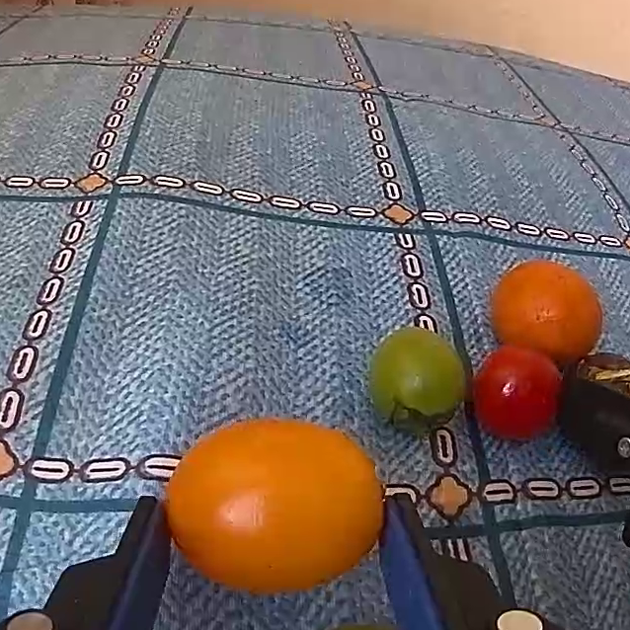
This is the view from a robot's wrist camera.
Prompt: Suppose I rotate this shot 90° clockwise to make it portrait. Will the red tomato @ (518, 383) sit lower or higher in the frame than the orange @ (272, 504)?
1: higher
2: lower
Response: 2

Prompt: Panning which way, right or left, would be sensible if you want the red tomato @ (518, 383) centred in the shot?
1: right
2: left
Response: 1

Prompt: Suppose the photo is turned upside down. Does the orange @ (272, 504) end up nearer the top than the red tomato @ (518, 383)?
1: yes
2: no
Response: 1

